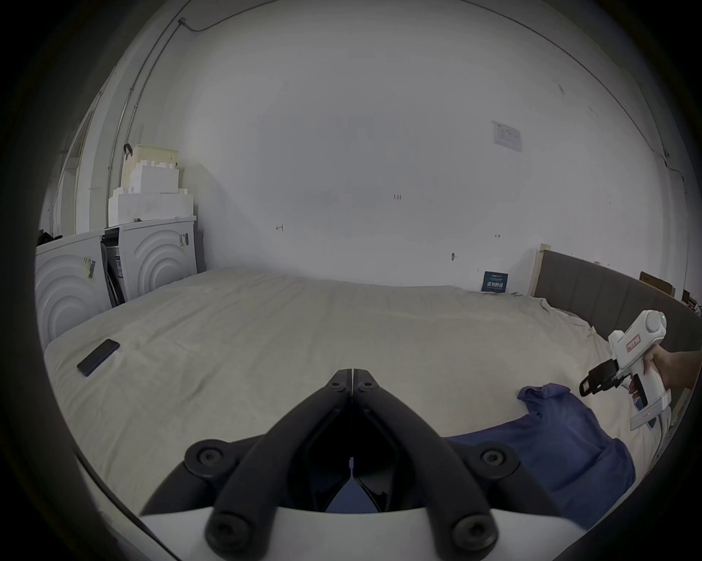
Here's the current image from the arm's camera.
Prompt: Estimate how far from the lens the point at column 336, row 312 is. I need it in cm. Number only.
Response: 69.8

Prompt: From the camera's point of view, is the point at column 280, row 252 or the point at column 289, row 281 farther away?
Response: point at column 280, row 252

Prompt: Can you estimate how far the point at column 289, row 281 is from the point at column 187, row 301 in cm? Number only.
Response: 49.9

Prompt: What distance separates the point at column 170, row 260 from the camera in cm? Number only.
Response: 89.3

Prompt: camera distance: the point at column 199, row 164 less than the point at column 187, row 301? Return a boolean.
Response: false

